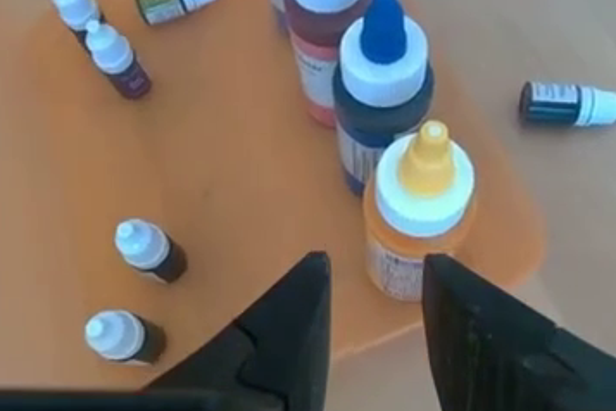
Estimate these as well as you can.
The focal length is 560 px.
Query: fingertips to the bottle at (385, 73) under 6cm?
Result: no
